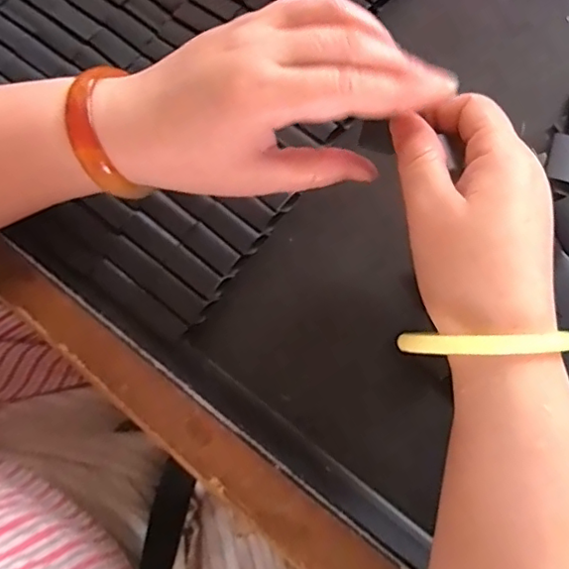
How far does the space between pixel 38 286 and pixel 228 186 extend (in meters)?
0.172

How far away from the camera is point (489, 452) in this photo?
208 mm

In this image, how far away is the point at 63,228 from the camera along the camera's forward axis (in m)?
0.345

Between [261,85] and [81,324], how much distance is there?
0.206 metres

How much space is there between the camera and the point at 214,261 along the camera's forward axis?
0.330m

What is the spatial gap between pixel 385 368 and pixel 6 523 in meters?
0.178

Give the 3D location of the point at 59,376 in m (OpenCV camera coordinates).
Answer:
(-0.147, 0.057, 0.452)

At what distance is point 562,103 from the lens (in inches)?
12.10

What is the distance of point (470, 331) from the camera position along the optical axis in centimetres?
20.6

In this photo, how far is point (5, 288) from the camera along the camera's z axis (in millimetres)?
393

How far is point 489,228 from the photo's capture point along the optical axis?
0.204 m

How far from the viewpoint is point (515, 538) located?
0.204m

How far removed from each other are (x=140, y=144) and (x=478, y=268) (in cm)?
15.2

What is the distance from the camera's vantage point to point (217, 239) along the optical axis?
1.090 feet

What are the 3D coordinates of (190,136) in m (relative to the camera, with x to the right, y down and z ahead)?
(-0.036, -0.064, 0.247)

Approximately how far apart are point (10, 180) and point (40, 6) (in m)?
0.156

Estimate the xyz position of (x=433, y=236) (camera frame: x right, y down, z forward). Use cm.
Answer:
(5.8, -1.9, 21.5)
